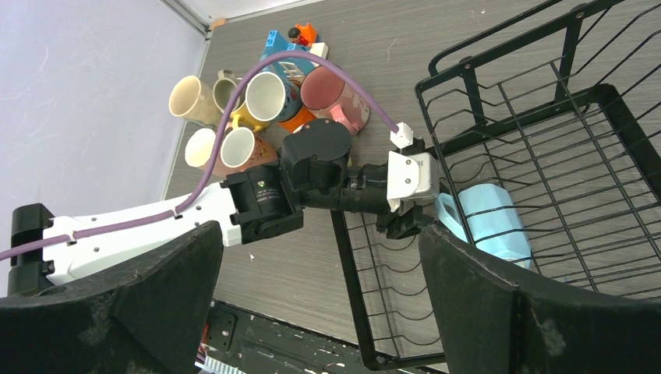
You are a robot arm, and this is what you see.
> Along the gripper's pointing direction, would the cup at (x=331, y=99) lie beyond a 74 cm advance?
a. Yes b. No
b. No
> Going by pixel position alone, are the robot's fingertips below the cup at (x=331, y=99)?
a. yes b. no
a. yes
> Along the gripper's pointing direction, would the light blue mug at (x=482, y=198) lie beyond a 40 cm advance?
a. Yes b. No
b. No
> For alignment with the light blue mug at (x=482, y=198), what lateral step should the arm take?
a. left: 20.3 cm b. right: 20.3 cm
b. right: 20.3 cm
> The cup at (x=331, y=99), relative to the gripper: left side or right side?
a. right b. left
a. right
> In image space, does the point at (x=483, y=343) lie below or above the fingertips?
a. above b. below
b. below
